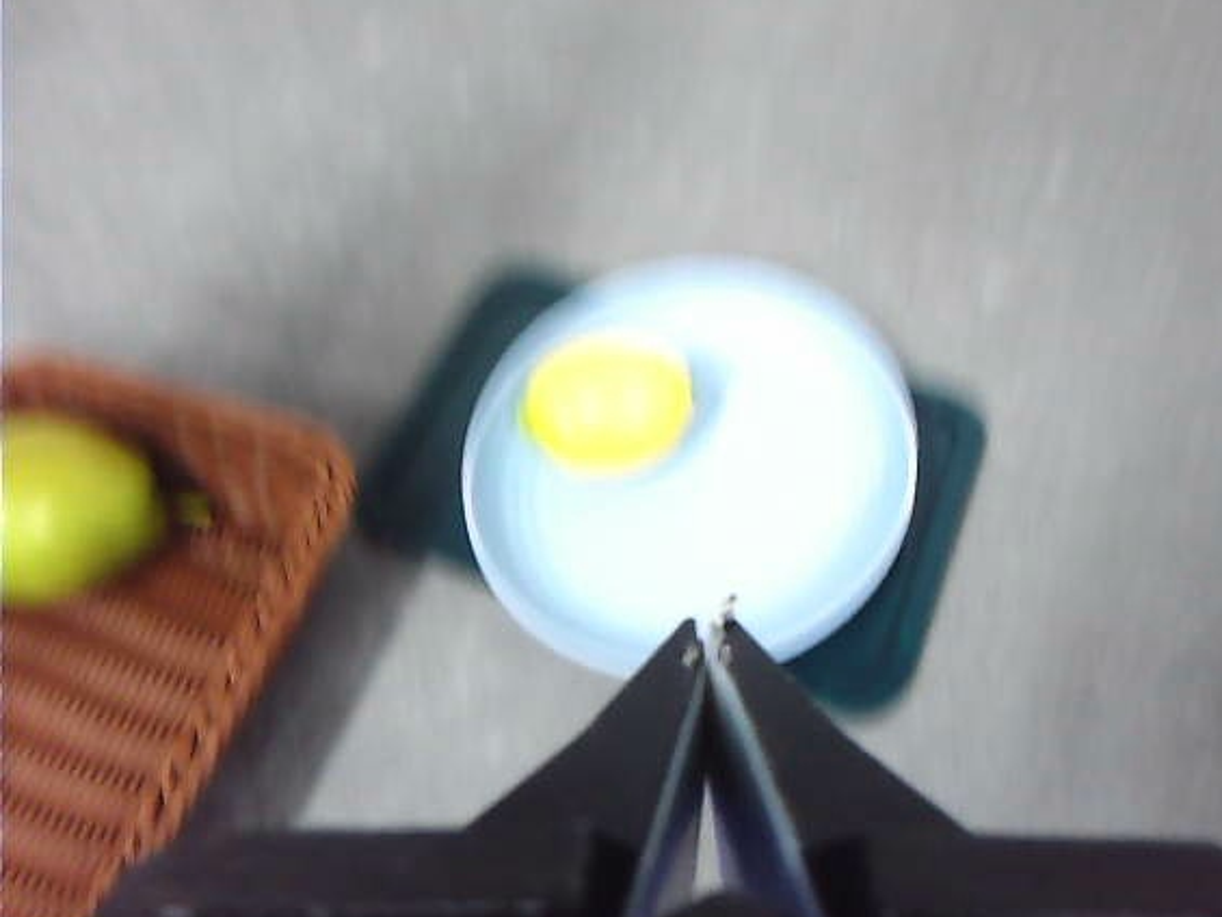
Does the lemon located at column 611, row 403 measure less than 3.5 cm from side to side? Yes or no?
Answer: no
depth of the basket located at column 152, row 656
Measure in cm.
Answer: Maybe 42.0 cm.
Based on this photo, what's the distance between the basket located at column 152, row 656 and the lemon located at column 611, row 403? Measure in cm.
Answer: Roughly 22.5 cm.
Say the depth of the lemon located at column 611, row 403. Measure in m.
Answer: 0.411 m.
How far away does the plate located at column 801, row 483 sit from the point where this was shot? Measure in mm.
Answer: Roughly 438 mm.
